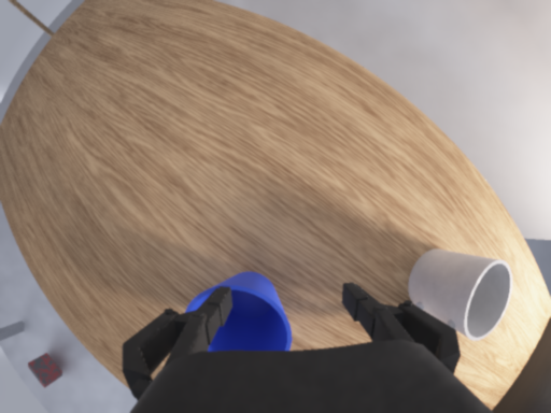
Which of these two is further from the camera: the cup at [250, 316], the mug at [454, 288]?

the cup

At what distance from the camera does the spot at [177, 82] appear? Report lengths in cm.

23 centimetres

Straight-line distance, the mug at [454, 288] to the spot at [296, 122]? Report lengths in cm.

22 centimetres

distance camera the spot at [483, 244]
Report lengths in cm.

22 centimetres

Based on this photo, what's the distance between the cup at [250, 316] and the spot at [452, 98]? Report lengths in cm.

55 centimetres

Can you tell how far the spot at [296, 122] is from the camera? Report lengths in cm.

23 centimetres

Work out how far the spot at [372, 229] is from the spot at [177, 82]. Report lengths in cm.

29 centimetres

